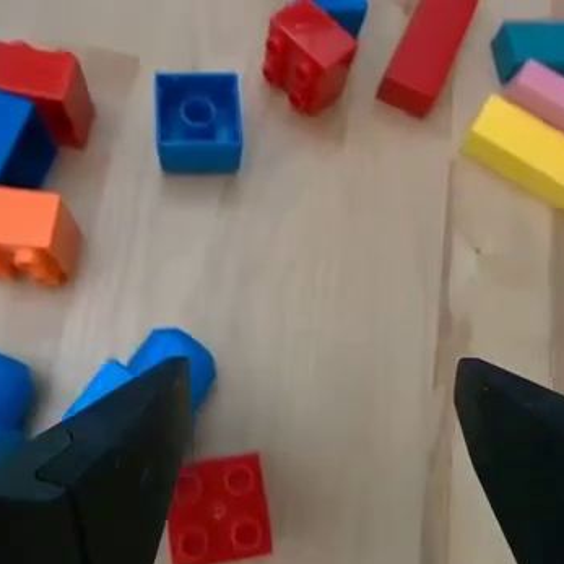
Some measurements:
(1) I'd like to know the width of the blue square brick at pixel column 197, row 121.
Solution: 1.3 inches
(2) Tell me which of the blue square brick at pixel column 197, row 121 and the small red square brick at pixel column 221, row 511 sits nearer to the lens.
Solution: the small red square brick
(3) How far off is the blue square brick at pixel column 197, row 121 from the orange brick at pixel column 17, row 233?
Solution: 3.2 inches
